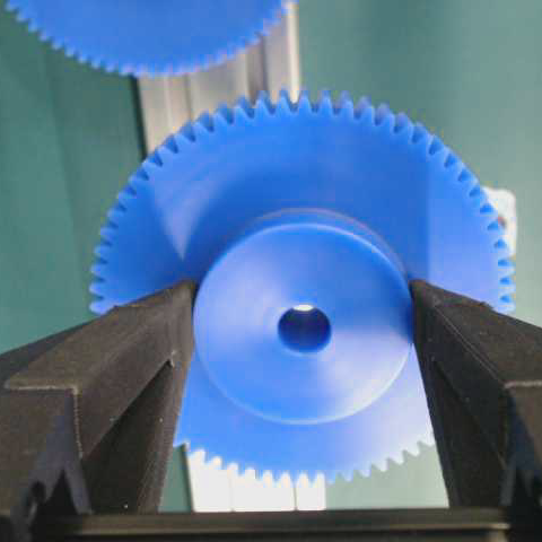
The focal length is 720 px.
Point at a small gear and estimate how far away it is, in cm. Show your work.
Position in the image: (304, 209)
Edges: (195, 450), (396, 115)
Apparent span = sqrt((396 - 195)**2 + (450 - 115)**2) = 391 px
Actual span ~ 9.7 cm
Distance = focal length * actual span / apparent span = 720 * 9.7 / 391 = 17.9 cm
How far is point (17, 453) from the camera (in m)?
0.09
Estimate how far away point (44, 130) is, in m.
0.31
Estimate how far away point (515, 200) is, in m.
0.32
